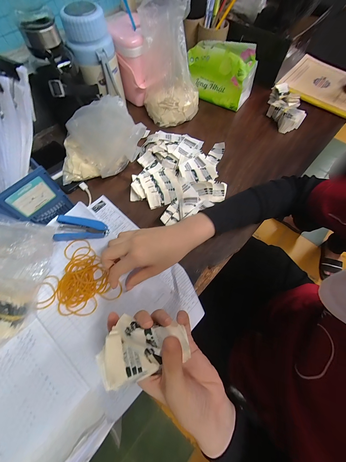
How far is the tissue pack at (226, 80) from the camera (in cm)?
53.9
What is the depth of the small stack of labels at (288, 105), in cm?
54.9
